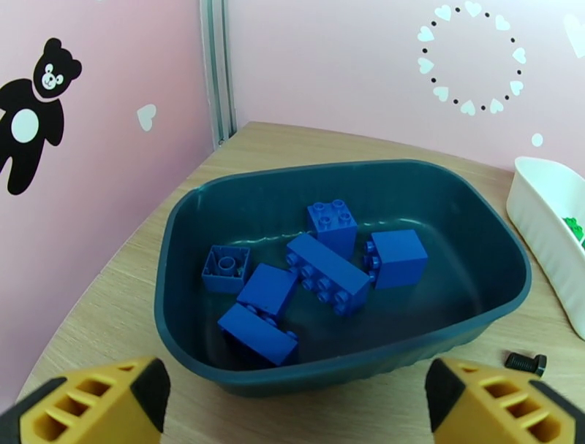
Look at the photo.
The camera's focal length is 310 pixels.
(1) Tell me whether the jaws would still fall short of the black screw @ (527, 361) once pushed 6 cm along their axis.
Solution: no
(2) Tell me whether the jaws would still fall short of the teal tray @ (468, 212) once pushed 6.6 cm along their axis.
Solution: yes
(3) Is the tool tip left of the black screw @ (527, 361)?
Solution: yes
(4) Camera view: the teal tray @ (468, 212) left or right of the gripper?
Solution: right
(5) The black screw @ (527, 361): how far above or below the gripper axis, as the wrist camera sees it?
Solution: 7.3 cm down
